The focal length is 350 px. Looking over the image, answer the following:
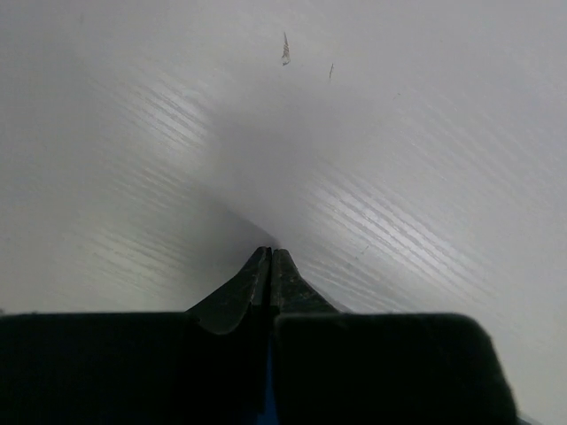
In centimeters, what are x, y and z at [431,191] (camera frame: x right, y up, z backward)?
(6.5, 1.1, -15.3)

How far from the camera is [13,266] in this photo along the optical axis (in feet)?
0.454

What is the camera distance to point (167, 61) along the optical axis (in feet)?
0.424

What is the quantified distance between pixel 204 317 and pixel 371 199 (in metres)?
0.098

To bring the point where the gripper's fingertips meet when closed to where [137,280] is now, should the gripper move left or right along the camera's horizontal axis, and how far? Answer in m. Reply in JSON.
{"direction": "left", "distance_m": 0.057}

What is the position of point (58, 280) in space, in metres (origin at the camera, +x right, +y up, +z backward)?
(-0.094, -0.026, -0.142)

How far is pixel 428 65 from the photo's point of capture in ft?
0.463

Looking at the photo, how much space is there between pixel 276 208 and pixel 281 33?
0.224 feet

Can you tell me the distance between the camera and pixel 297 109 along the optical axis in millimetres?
139

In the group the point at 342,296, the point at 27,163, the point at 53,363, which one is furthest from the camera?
the point at 342,296

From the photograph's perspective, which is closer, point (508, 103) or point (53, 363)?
point (53, 363)

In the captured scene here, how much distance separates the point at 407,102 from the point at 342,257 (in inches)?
2.81

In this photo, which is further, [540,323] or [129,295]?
[540,323]

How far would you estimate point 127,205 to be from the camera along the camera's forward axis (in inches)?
5.46

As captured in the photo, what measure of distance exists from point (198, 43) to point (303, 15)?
0.135 feet

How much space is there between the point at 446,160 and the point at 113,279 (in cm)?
15.2

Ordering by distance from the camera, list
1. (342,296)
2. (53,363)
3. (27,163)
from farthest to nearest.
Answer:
(342,296), (27,163), (53,363)

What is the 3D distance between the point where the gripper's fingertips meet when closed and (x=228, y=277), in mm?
22

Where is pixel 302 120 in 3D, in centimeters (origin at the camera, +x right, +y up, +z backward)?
(0.7, 3.9, -14.0)

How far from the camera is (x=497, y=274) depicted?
16.7cm

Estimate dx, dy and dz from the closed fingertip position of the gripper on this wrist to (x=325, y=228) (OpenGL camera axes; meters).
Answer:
(0.023, 0.011, -0.002)

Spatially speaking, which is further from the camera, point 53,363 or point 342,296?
point 342,296

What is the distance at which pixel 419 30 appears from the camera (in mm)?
138

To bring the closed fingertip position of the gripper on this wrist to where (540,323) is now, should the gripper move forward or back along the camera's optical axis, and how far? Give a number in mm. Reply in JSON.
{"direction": "forward", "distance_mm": 28}

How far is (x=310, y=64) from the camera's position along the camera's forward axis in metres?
0.135

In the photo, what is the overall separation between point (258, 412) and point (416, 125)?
0.123m

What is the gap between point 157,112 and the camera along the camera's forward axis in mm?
133
